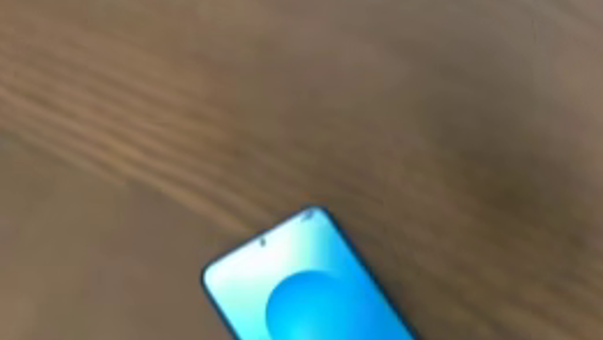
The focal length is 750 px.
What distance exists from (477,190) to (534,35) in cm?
11.7

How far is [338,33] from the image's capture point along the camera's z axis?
466 millimetres

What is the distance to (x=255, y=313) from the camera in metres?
0.38

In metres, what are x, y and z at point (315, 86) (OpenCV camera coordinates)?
(0.010, -0.048, 0.449)

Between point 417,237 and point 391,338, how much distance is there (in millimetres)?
62

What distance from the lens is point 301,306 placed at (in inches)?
14.90

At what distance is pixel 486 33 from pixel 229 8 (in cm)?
15.8

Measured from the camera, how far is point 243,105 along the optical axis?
44.2 cm

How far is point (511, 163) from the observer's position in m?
0.43

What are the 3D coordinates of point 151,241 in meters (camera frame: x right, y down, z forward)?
(-0.077, 0.038, 0.404)

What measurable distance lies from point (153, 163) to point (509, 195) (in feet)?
0.65

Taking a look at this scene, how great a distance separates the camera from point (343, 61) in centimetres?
45.7

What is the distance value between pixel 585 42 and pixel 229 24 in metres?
0.22

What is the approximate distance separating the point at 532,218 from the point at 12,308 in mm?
277

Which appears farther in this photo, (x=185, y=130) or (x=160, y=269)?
(x=185, y=130)

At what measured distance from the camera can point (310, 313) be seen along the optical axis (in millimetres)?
377

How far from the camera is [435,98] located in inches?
17.56

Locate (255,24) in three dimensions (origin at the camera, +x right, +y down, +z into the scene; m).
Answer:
(-0.026, -0.087, 0.469)

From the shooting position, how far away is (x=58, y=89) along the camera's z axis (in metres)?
0.45
